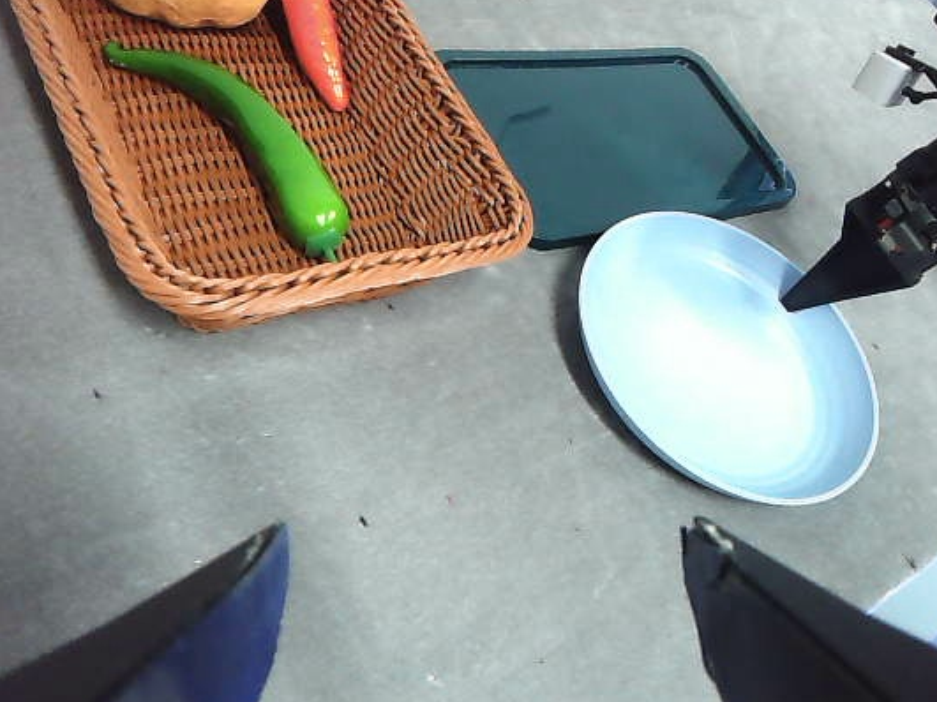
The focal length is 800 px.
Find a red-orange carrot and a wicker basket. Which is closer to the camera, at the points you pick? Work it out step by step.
Red-orange carrot: pixel (316, 34), depth ≈ 44.8 cm
Wicker basket: pixel (353, 261), depth ≈ 33.5 cm
Compare the depths: 33.5 < 44.8
Closer: wicker basket
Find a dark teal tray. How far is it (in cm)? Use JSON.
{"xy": [618, 131], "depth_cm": 56.3}
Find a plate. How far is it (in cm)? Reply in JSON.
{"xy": [726, 369], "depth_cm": 48.3}
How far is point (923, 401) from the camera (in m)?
0.54
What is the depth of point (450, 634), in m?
0.34
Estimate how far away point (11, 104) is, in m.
0.39
